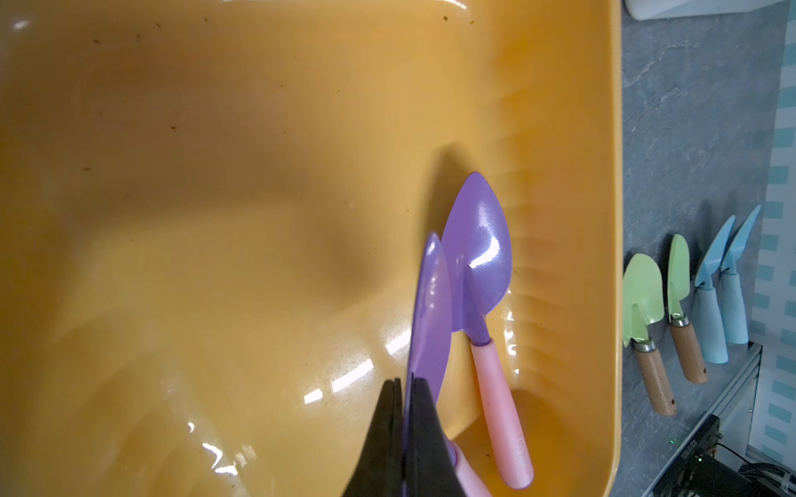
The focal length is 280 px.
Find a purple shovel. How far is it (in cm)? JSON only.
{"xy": [476, 242], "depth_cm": 18.6}
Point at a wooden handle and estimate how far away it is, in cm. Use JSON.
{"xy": [684, 335], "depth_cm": 35.5}
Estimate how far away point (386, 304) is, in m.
0.171
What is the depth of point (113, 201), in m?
0.109
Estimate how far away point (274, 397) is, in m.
0.149
